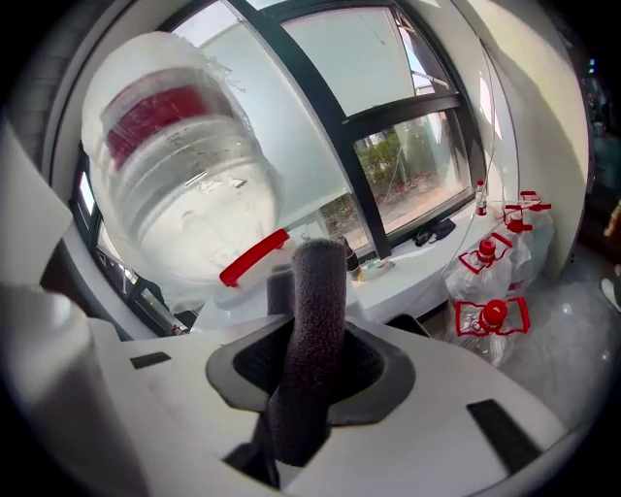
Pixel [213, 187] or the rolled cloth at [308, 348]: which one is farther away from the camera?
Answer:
pixel [213, 187]
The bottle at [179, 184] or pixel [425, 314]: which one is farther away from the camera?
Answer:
pixel [425, 314]
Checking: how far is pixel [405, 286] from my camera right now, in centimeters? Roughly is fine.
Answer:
58 cm
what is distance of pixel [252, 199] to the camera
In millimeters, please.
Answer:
158 mm
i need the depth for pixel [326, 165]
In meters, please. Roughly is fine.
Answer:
0.65 m
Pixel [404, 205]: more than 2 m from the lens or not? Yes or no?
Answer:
no
